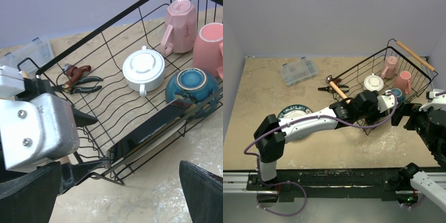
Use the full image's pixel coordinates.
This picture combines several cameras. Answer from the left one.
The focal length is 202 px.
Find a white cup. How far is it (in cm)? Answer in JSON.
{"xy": [144, 69], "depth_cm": 48.9}
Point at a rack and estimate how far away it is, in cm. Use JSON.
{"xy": [114, 109], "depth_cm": 54.7}
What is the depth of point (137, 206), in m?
0.421
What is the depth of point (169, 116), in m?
0.317
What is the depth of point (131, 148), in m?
0.310
